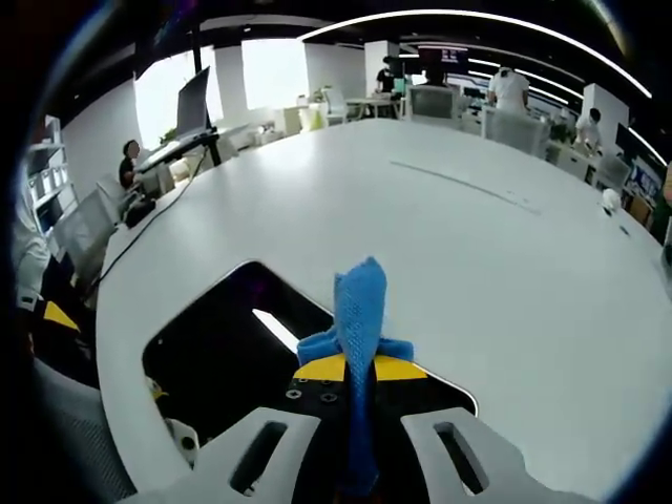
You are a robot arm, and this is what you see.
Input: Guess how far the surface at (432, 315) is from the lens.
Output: 155 mm
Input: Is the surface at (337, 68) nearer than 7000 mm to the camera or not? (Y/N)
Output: Y
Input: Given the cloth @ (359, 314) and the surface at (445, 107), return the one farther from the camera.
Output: the surface at (445, 107)
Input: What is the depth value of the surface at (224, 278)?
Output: 192 mm
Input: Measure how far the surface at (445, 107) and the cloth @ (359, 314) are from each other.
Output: 2148 mm
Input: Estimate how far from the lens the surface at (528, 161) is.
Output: 504 mm
